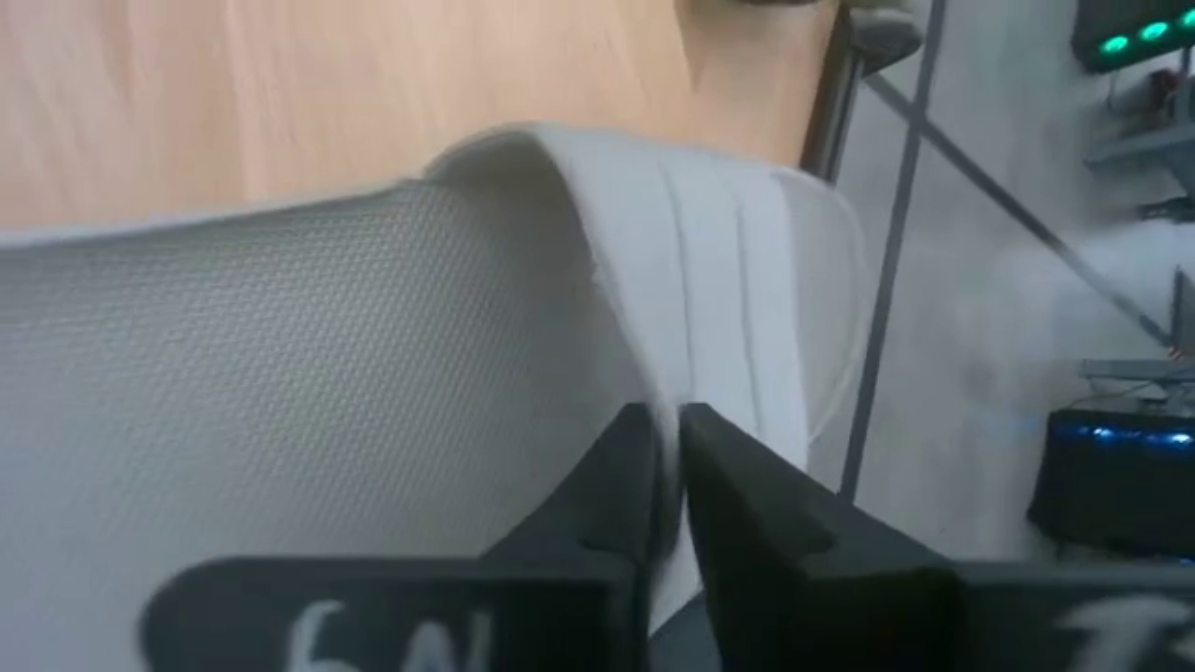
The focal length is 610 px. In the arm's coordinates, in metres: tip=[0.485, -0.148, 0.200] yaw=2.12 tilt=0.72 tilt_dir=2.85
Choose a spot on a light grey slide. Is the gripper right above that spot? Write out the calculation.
Light grey slide: pixel (372, 297)
Going straight down, the gripper lands at: (566, 430)
Offset right in the picture ≈ -0.041 m
Offset up in the picture ≈ 0.027 m
Picture right, in the arm's axes = (cos(yaw), sin(yaw)) = (cos(2.12), sin(2.12)) = (-0.522, 0.853)
Picture up, in the arm's axes = (-sin(yaw), cos(yaw)) = (-0.853, -0.522)
Move = offset right × picture right + offset up × picture up = -0.041 × (-0.522, 0.853) + 0.027 × (-0.853, -0.522) = (-0.002, -0.049) m
Target = tip + move = (0.485, -0.148) + (-0.002, -0.049) = (0.483, -0.197) m
Length of the move = √((-0.002)² + (-0.049)²) = 0.049 m
Lined up (within 0.02 m)? 0.049 ≥ 0.02, so no
